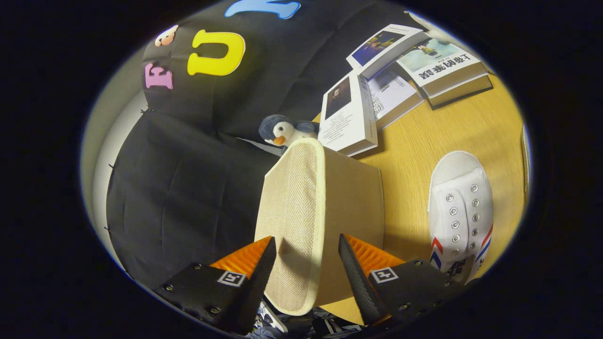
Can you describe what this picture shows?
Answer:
A two-fingered gripper reaches toward a beige box on a wooden table, with books, a shoe and a plush bird nearby and colourful letters on dark fabric.
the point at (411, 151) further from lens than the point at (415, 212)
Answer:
yep
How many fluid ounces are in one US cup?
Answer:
One US cup contains 8 US fluid ounces.
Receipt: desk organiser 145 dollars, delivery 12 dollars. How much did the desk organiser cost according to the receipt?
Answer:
145 dollars
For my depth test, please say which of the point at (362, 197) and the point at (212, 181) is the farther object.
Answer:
the point at (212, 181)
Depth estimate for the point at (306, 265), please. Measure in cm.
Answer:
12.0 centimetres
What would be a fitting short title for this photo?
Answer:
Gripper at a Cluttered Table
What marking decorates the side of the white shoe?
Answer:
Red and blue stripes
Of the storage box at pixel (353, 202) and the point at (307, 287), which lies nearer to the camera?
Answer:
the point at (307, 287)
